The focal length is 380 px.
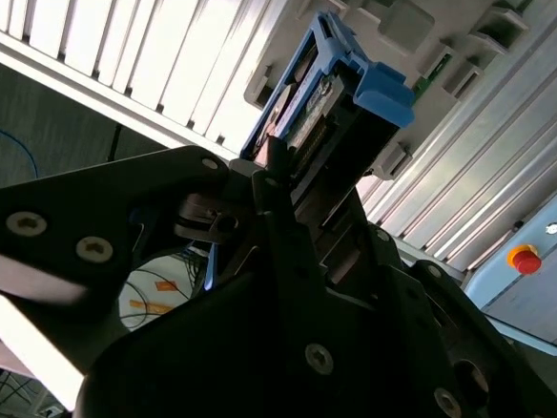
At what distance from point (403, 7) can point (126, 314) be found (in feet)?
5.600

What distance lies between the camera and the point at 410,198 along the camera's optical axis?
1.602 feet

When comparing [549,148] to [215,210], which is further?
[549,148]

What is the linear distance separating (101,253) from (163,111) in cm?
41.1

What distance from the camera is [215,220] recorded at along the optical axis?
111 millimetres

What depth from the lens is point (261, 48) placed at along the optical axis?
0.400 meters

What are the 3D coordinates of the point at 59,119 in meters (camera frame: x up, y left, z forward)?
(0.322, 0.790, 1.345)

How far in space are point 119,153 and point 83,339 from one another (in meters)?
1.462

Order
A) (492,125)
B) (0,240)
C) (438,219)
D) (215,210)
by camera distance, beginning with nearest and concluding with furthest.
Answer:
(0,240)
(215,210)
(492,125)
(438,219)

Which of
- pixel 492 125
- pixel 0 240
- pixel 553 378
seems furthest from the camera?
pixel 553 378

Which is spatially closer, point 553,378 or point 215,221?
point 215,221

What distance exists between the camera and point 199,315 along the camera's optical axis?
73 mm

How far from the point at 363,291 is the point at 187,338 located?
0.186ft

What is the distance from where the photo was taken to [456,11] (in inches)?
14.23

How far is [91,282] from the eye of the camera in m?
0.065

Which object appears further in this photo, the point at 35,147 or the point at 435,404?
the point at 35,147

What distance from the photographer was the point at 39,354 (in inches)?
2.62

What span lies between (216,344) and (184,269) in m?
1.483

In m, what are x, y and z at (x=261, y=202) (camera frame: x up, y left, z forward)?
(0.002, 0.005, 0.105)

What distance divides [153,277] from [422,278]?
1528 millimetres

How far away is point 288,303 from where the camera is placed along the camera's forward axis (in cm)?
7.5

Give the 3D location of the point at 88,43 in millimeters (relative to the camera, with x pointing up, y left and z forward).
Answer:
(182, 209, 408)

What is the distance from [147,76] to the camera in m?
0.425
